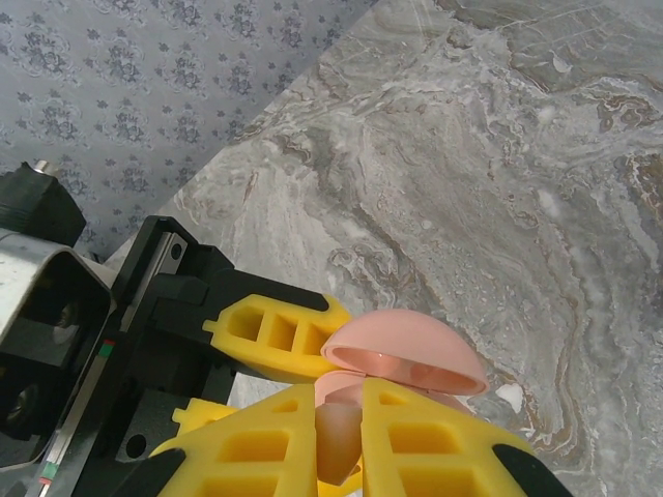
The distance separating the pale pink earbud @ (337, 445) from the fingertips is 1.7 cm.
